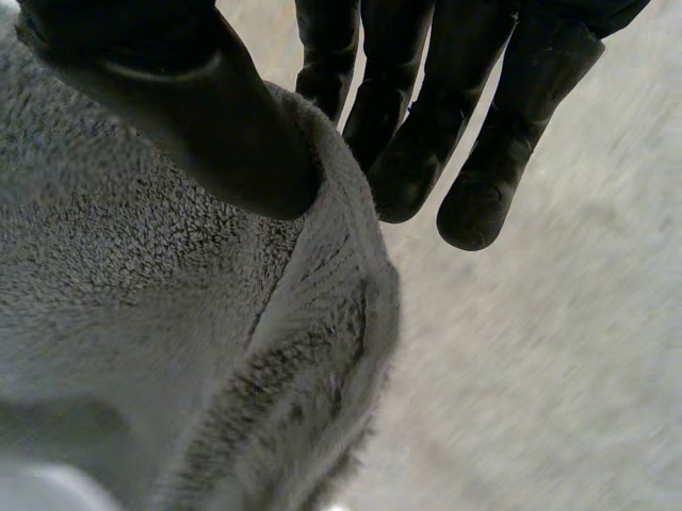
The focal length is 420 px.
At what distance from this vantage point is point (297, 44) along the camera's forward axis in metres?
0.781

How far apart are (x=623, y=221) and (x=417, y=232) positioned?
0.909 ft

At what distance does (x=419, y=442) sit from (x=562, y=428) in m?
0.192

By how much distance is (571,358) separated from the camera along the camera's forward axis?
555mm

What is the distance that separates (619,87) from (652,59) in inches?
2.12

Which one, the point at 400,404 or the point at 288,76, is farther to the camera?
the point at 288,76

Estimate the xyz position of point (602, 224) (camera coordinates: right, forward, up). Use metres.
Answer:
(0.360, 0.565, 0.038)

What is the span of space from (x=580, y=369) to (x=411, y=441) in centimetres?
25.2

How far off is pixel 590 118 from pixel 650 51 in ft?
0.384

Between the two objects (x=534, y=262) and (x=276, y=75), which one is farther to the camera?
(x=276, y=75)

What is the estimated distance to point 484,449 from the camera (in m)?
0.576

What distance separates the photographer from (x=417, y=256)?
25.50 inches

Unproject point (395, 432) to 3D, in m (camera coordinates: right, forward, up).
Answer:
(0.087, 0.621, -0.269)

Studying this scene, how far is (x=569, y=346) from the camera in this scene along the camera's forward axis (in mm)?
558

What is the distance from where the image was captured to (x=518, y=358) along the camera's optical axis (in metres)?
0.578

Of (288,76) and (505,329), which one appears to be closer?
(505,329)

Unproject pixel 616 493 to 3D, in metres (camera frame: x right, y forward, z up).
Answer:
(0.347, 0.517, -0.301)

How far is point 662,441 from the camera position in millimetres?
508

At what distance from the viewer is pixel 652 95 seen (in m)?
0.567

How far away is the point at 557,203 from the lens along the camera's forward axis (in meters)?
0.589

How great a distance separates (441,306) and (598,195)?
263mm
